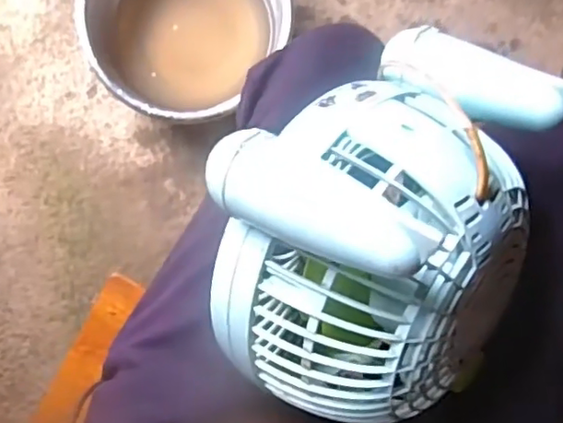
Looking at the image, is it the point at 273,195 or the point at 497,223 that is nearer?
the point at 273,195

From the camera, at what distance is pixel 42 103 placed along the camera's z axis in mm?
939

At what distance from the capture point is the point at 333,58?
452 mm

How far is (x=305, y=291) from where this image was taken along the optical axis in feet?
0.995

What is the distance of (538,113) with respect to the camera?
333 mm

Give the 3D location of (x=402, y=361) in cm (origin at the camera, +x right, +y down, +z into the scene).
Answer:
(6.2, 7.7, 30.3)

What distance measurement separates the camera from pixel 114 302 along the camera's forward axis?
21.66 inches

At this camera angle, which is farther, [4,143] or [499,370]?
[4,143]

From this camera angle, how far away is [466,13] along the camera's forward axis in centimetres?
95.2

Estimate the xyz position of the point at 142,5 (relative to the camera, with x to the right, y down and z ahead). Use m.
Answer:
(-0.199, -0.294, 0.875)

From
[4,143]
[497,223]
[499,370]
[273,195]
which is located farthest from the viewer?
[4,143]

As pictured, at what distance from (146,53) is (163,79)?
0.142 feet

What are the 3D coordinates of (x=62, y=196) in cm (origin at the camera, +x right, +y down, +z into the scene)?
(-34.2, -2.2, 94.2)

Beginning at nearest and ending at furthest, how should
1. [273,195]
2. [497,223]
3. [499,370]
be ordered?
1. [273,195]
2. [497,223]
3. [499,370]

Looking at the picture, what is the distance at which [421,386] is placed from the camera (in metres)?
0.329

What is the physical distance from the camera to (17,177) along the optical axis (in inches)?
37.01

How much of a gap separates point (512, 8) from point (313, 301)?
82.7 cm

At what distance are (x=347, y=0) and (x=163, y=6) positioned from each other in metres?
0.286

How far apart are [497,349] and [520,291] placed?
44 millimetres

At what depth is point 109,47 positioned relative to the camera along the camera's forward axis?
0.872 meters

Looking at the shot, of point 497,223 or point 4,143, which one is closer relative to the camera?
point 497,223

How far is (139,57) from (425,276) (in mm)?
712
